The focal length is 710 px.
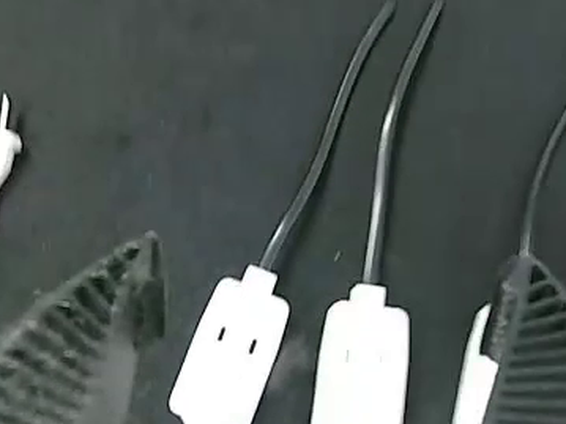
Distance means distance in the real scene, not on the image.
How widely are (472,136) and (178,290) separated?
0.425ft

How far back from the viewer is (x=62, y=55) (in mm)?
275

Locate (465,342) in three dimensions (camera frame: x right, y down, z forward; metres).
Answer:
(0.068, 0.048, 0.279)

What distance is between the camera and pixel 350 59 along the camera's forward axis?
0.288 meters

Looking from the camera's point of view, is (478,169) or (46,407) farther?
(478,169)

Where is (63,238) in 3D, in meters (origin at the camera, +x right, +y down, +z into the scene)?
(-0.083, 0.010, 0.266)

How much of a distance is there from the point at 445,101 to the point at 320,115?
5.0 cm

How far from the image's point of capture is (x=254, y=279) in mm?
270

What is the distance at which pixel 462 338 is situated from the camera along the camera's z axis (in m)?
0.279

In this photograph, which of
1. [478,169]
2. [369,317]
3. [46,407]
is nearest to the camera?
[46,407]

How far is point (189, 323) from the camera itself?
268 millimetres

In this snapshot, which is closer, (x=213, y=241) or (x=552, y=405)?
(x=552, y=405)

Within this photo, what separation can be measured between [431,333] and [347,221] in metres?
0.051

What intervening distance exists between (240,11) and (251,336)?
0.420 feet

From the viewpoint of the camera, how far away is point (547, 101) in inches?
11.57

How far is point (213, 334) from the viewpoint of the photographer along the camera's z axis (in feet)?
0.866

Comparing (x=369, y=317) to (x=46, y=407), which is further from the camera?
(x=369, y=317)

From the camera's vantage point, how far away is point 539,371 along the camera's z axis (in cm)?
9.9

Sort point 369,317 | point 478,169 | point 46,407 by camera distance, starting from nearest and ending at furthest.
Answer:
point 46,407 → point 369,317 → point 478,169

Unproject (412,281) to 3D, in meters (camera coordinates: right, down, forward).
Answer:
(0.049, 0.026, 0.280)

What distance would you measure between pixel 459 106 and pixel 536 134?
0.032 m

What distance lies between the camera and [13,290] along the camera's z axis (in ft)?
0.859

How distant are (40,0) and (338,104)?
0.416 ft
